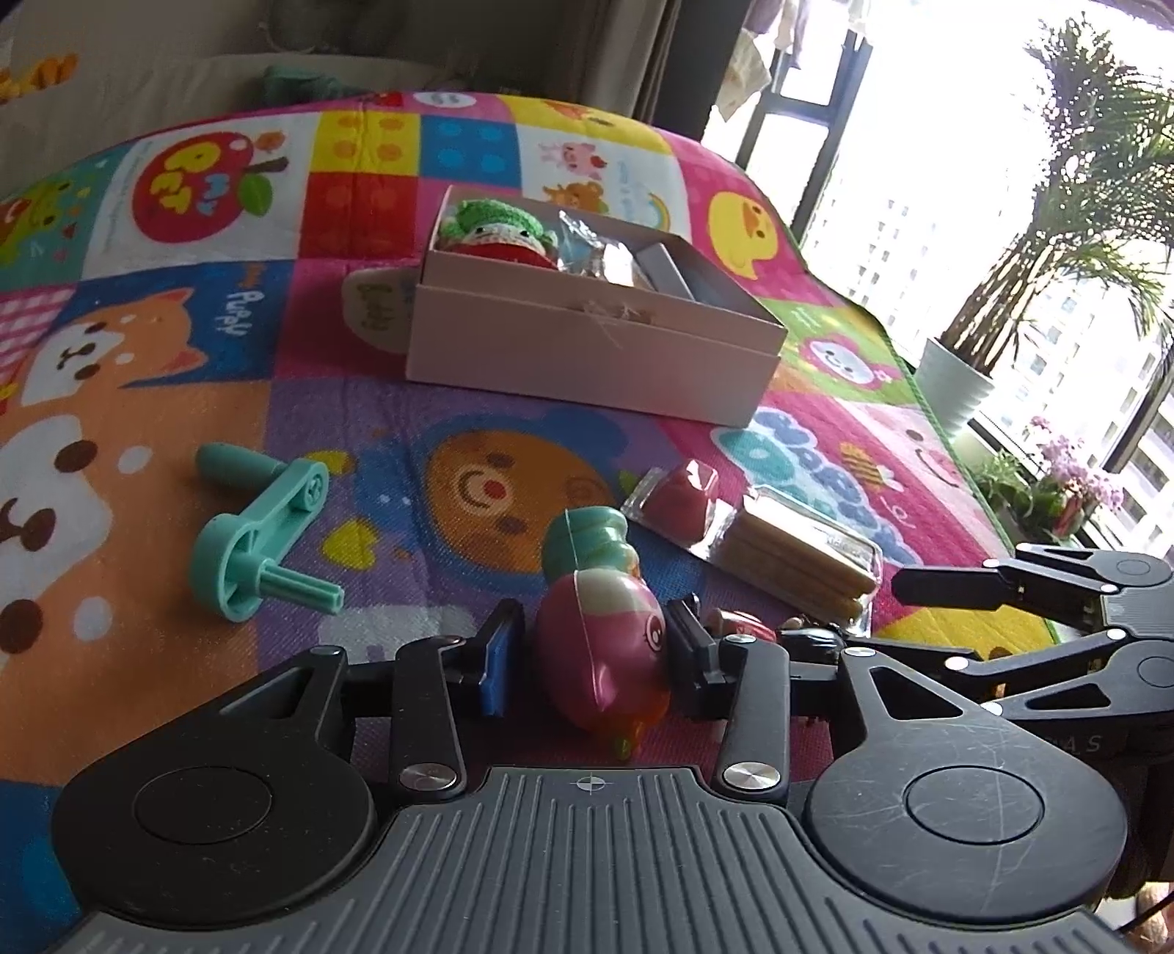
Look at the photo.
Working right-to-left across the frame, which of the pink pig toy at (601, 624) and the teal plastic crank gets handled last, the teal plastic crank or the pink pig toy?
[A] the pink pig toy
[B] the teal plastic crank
B
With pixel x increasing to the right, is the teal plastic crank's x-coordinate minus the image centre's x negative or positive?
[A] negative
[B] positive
A
